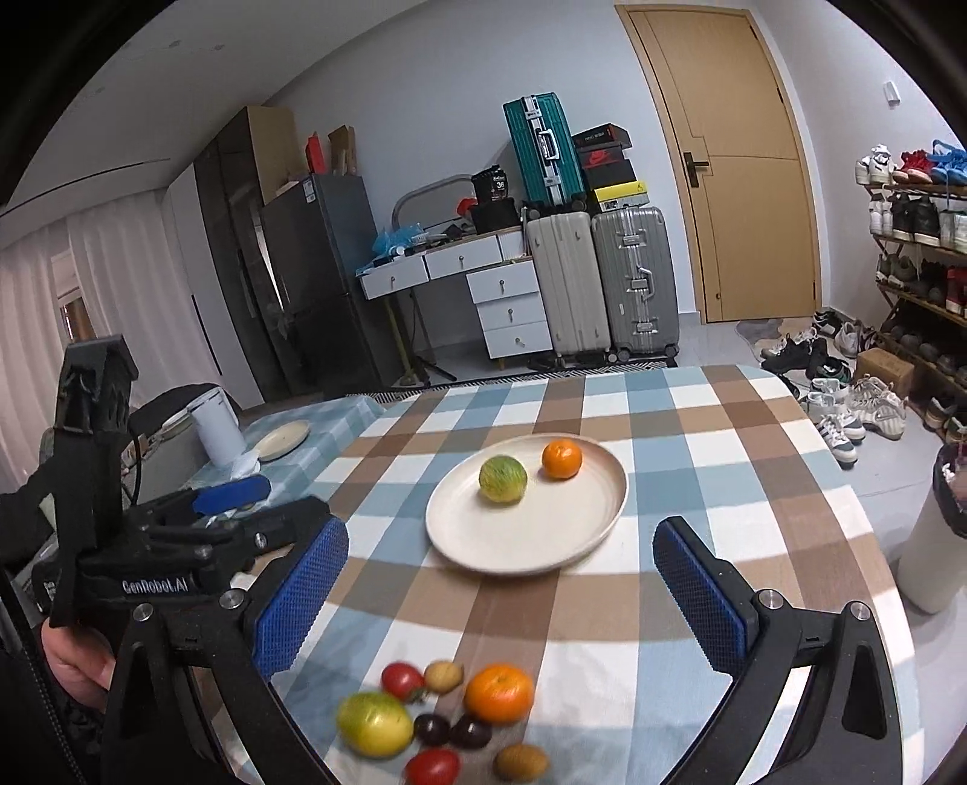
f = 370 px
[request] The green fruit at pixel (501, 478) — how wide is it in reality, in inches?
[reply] 2 inches
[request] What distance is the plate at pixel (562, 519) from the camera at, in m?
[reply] 0.34 metres
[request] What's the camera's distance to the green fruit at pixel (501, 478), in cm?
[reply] 36 centimetres
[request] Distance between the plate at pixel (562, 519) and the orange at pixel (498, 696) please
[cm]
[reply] 19 centimetres
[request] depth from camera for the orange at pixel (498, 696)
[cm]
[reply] 17 centimetres
